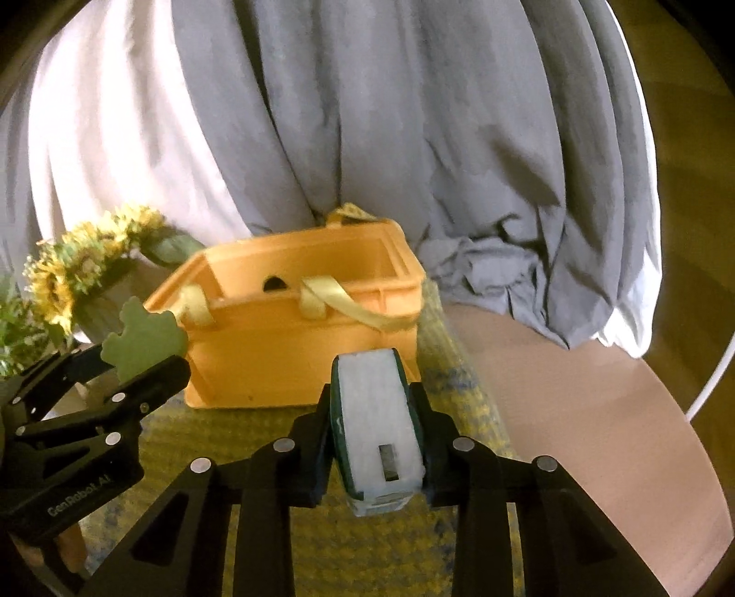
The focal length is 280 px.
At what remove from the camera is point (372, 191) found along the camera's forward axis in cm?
36.5

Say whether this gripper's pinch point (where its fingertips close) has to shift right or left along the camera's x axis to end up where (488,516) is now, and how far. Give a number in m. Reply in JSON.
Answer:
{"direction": "right", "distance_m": 0.024}

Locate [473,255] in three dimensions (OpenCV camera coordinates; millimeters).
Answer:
(167, -99, 437)

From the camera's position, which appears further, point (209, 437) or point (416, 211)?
point (416, 211)

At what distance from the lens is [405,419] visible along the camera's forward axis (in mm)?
86

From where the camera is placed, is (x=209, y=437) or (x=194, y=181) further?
(x=194, y=181)

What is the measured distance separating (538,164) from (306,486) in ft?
1.300

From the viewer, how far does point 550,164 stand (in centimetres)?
27.0

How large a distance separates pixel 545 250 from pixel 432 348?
0.801 feet

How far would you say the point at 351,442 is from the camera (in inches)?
3.15

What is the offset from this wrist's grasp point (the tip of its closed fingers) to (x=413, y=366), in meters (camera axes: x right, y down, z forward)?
(0.045, 0.020, 0.177)

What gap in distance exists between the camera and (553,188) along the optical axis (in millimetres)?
291

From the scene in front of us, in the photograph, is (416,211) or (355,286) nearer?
(355,286)

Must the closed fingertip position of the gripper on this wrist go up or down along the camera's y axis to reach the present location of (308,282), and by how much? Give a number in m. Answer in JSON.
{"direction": "up", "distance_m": 0.061}

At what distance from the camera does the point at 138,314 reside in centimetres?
11.2

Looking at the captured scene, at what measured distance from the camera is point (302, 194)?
0.377 meters

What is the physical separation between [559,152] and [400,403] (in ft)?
1.203

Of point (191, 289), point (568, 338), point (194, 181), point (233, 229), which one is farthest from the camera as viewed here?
point (233, 229)

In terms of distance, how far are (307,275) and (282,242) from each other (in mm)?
60

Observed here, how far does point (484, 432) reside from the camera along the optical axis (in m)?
0.248

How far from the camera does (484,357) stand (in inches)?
13.79

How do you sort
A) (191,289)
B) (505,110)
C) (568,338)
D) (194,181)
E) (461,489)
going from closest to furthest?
1. (461,489)
2. (191,289)
3. (505,110)
4. (568,338)
5. (194,181)

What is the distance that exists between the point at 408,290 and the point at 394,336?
5.2cm

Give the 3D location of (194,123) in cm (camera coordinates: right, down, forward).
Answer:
(-30.8, -33.1, 32.9)

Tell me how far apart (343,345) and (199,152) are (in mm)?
429

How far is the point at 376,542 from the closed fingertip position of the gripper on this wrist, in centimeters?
14.9

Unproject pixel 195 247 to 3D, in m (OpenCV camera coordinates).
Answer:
(-0.284, -0.109, 0.379)
